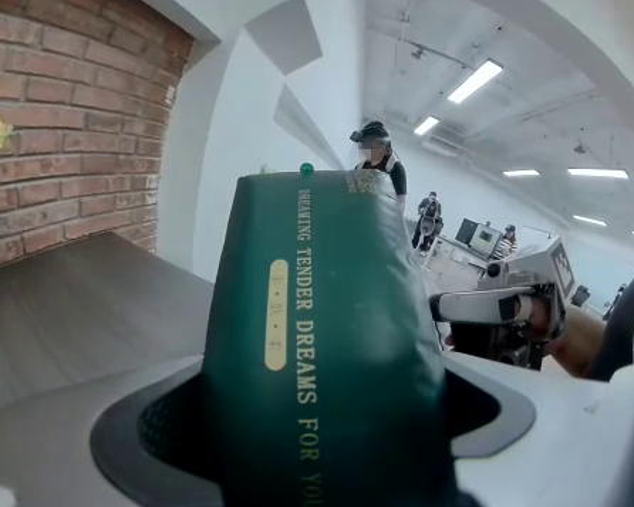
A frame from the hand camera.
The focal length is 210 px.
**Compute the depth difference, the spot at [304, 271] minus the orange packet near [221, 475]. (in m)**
can't see any orange packet

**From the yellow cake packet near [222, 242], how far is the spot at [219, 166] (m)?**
not in this picture

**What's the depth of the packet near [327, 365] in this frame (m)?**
0.073 m

